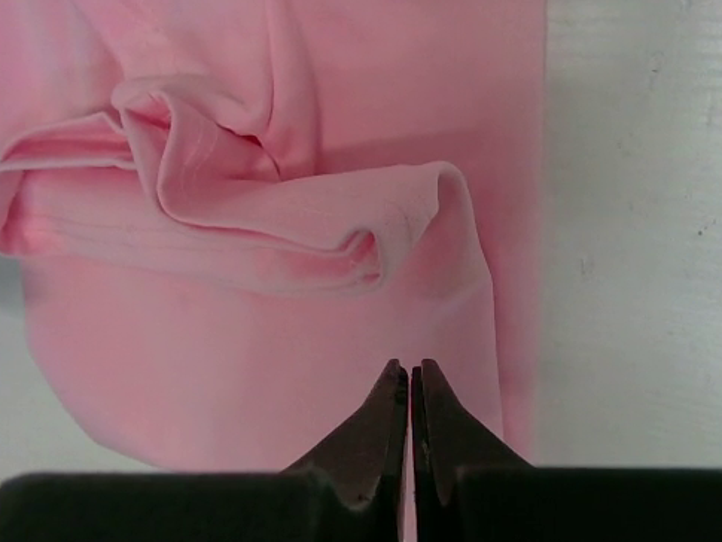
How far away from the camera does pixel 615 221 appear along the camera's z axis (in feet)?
0.544

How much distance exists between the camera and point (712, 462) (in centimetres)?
18.1

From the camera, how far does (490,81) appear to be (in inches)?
6.53

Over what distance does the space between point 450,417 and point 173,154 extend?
11.9 cm

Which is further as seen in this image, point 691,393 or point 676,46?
point 691,393

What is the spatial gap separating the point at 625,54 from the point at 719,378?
0.334ft

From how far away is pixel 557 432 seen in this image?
0.202 meters

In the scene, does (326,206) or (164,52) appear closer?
(326,206)

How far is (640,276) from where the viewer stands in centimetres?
16.9

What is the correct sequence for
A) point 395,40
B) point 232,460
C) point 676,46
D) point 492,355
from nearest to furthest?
point 676,46 → point 395,40 → point 492,355 → point 232,460

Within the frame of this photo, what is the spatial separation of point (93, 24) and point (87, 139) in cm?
3.8

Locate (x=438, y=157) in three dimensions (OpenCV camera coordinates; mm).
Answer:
(24, -36, 182)

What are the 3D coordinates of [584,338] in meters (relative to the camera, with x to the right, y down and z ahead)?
(0.073, 0.022, 0.185)

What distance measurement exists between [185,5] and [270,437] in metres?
0.162

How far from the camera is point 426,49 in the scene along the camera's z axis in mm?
170

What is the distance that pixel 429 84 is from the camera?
17.3 cm

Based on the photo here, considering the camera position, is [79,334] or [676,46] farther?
[79,334]

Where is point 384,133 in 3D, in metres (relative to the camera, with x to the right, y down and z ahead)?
(0.008, -0.043, 0.186)

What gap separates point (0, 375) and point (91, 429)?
0.100 m

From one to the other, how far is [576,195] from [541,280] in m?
0.030

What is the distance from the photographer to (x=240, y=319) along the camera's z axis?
225mm

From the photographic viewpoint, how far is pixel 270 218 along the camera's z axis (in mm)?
170

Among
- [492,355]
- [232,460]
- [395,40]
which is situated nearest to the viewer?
[395,40]
